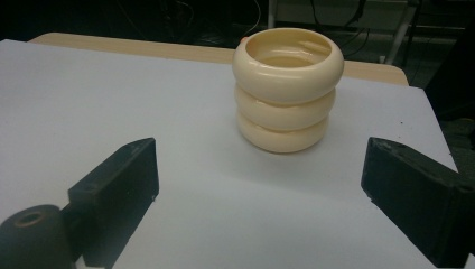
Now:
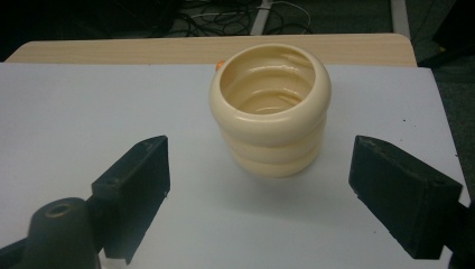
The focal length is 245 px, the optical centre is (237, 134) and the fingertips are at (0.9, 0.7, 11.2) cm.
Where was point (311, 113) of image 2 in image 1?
[323, 78]
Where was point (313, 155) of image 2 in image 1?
[318, 133]
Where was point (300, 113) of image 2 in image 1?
[313, 75]
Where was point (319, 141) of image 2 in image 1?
[326, 121]
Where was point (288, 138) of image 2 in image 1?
[302, 96]
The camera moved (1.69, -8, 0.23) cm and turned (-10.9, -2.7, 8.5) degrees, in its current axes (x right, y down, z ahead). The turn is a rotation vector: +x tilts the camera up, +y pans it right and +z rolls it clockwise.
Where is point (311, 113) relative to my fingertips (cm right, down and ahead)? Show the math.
Match in image 1: (323, 78)
Lens distortion: small
Corrected for the turn = (323, 78) rotated by (10.9, 2.7, -8.5) degrees = (329, 10)
Shift in y = 10 − 113 = -103 px
Pixels from centre = 10 − 134 = -124 px
Depth = (focal length × move down − pixels from centre × move ahead) / shift = (245 × (-8) − (-124) × 0.23) / (-103) = (-1960 − (-28.52)) / (-103) = -1931.48 / (-103) = 18.8 cm
Right of the camera = (x − centre x) × depth / focal length = (311 − 237) × 18.8 / 245 = 5.7 cm
Down from the camera = (y − centre y) × depth / focal length = (113 − 134) × 18.8 / 245 = -1.6 cm
From the fingertips = (right, down, depth) − fingertips = (5.7, -1.6, 18.8) − (0.9, 0.7, 11.2) = (4.8, -2.3, 7.6) cm
Between the fingers? no
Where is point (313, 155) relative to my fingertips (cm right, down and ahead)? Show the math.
Match in image 1: (318, 133)
Lens distortion: small
Corrected for the turn = (318, 133) rotated by (10.9, 2.7, -8.5) degrees = (329, 72)
Shift in y = 72 − 155 = -83 px
Pixels from centre = 72 − 134 = -62 px
Depth = (focal length × move down − pixels from centre × move ahead) / shift = (245 × (-8) − (-62) × 0.23) / (-83) = (-1960 − (-14.26)) / (-83) = -1945.74 / (-83) = 23.4 cm
Right of the camera = (x − centre x) × depth / focal length = (313 − 237) × 23.4 / 245 = 7.3 cm
Down from the camera = (y − centre y) × depth / focal length = (155 − 134) × 23.4 / 245 = 2.0 cm
From the fingertips = (right, down, depth) − fingertips = (7.3, 2.0, 23.4) − (0.9, 0.7, 11.2) = (6.4, 1.3, 12.2) cm
Between the fingers? no
